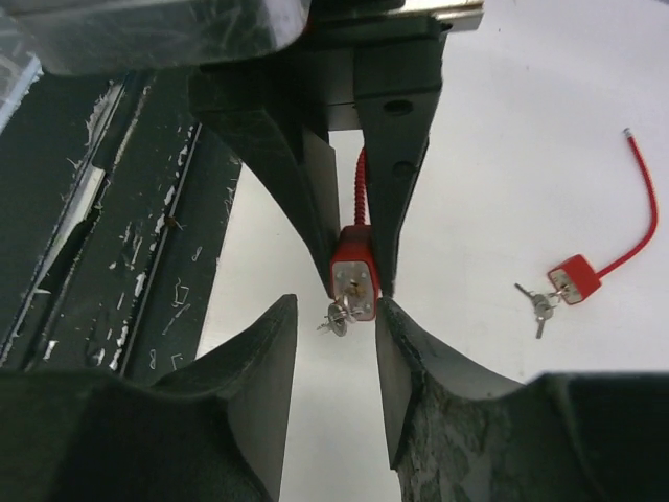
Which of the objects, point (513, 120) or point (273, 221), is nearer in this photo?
point (273, 221)

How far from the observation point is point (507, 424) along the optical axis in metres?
0.040

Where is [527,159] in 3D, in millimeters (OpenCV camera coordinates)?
(191, -97, 411)

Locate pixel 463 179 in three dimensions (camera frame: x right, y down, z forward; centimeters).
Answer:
(11.6, -7.1, 37.8)

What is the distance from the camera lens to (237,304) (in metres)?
0.279

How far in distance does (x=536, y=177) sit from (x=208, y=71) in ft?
1.247

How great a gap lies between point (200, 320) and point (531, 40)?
508 mm

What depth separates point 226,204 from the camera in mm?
323

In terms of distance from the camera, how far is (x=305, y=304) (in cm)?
29.1

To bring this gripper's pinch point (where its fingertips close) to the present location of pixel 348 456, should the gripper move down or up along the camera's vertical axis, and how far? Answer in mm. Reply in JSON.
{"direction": "down", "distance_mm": 108}

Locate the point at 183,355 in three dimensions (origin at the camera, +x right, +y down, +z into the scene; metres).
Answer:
(-0.103, 0.066, 0.271)

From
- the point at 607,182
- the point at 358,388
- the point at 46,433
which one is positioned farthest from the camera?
the point at 607,182

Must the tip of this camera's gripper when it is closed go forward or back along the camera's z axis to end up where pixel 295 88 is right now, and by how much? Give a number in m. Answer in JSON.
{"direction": "back", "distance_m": 0.027}

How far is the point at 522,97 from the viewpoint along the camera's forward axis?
17.71 inches

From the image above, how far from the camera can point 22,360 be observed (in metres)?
0.233

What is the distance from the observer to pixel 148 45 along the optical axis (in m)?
0.055

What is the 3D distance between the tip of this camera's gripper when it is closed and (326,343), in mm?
140

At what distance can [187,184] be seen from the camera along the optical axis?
32.0 centimetres

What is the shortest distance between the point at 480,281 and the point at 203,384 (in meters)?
0.300

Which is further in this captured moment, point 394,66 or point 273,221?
point 273,221

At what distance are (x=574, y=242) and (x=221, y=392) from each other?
400 millimetres

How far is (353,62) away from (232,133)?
0.124 feet

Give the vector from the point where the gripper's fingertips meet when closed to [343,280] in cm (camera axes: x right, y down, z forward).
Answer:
(0.3, -0.8, 2.2)

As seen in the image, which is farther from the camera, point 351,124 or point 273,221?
point 273,221

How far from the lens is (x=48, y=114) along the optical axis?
29.5 centimetres

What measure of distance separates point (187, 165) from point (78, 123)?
0.080 meters

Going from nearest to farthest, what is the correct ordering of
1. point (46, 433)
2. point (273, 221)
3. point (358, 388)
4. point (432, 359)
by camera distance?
point (46, 433) < point (432, 359) < point (358, 388) < point (273, 221)
